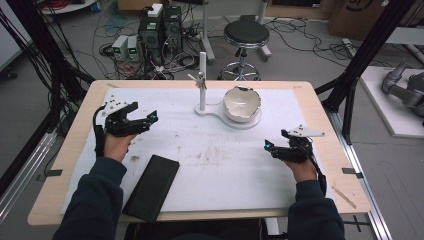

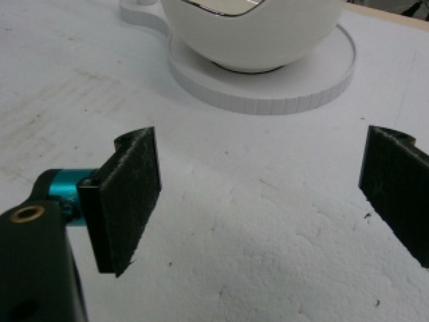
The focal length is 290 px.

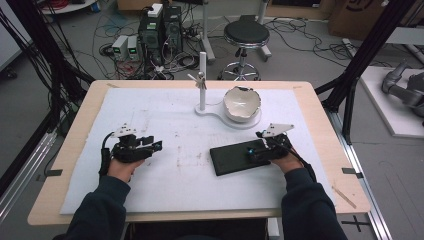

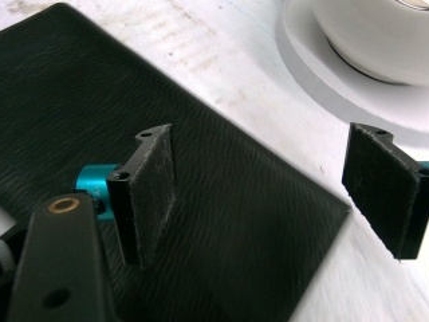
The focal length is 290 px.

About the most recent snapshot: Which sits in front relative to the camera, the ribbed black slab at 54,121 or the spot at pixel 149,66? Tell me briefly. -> The closer one is the ribbed black slab at 54,121.
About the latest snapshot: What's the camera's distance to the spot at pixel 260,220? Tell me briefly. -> Roughly 13.0 centimeters from the viewpoint.
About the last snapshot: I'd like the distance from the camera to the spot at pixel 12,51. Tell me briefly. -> The depth is 16.7 centimeters.
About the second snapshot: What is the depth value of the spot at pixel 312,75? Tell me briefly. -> I'd estimate 22.5 centimeters.
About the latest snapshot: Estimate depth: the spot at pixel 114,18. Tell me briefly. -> I'd estimate 19.1 centimeters.
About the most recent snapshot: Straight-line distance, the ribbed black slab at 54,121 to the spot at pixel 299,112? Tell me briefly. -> Around 12.9 centimeters, point to point.
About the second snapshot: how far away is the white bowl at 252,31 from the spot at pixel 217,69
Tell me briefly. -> About 5.7 centimeters apart.
